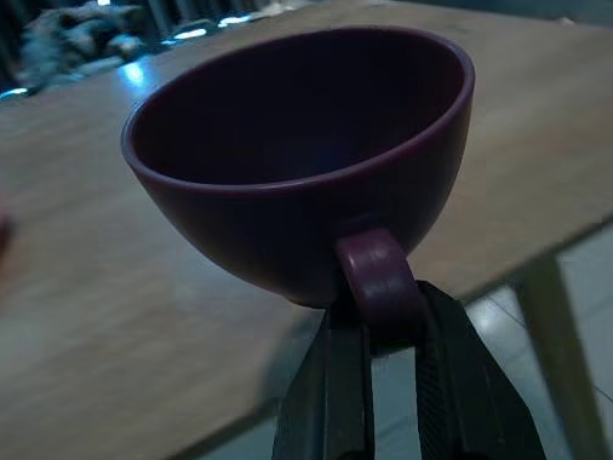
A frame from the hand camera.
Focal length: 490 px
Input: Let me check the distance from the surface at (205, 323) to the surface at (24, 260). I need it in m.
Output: 0.162 m
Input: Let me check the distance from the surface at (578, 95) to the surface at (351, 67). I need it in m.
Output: 0.234 m
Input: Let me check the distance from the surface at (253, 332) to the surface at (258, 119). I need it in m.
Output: 0.090 m
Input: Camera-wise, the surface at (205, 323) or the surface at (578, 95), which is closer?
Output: The surface at (205, 323)
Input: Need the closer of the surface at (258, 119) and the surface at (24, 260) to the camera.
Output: The surface at (258, 119)
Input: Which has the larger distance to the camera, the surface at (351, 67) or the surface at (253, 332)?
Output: The surface at (253, 332)
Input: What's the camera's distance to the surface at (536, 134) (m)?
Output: 0.287 m
